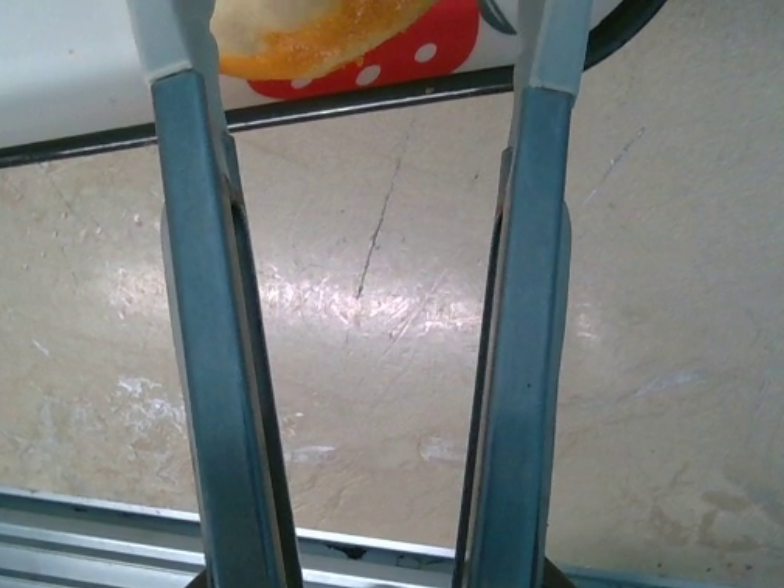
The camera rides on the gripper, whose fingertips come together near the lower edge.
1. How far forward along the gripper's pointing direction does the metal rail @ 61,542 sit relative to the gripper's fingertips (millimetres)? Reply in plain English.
The forward offset of the metal rail @ 61,542 from the gripper's fingertips along the gripper's axis is 179 mm.
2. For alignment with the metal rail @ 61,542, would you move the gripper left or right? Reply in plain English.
The metal rail @ 61,542 lies to the gripper's left.
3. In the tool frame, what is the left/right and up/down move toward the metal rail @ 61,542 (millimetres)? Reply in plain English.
To line the gripper up with the metal rail @ 61,542 in its own frame, it should move 175 mm to the left and 168 mm down.
